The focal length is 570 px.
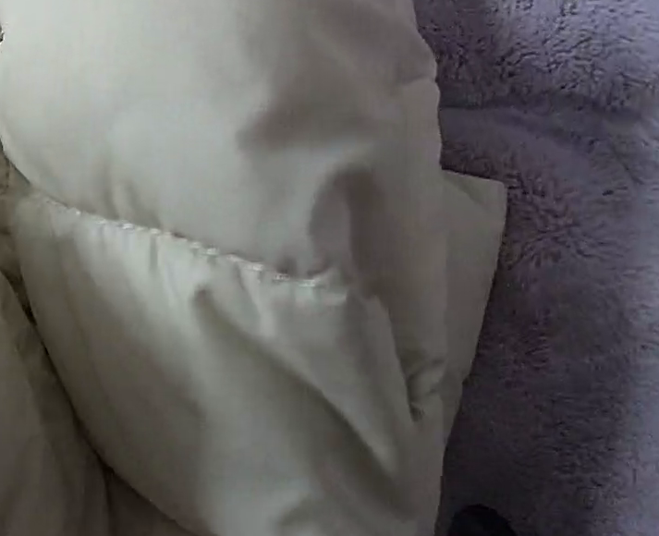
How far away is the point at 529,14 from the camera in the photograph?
0.362 feet

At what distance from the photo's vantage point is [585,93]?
10.8 centimetres

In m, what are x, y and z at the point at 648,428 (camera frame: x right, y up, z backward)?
(0.074, -0.032, -0.111)

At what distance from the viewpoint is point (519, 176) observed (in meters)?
0.123

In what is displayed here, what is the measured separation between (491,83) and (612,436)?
0.273 ft

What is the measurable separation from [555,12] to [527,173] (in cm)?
3.7

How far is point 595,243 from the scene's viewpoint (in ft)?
0.383

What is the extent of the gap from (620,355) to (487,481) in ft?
0.155

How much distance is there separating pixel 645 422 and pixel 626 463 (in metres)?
0.011

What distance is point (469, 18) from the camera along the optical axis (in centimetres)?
11.9

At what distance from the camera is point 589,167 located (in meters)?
0.114

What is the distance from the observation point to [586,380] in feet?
0.396

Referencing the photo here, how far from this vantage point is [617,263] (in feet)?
0.375

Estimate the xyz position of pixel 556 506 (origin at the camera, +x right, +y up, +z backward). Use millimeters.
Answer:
(59, -55, -124)

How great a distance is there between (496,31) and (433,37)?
0.016 m

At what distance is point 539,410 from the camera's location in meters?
0.127

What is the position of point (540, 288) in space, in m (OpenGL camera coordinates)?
(0.049, -0.003, -0.125)
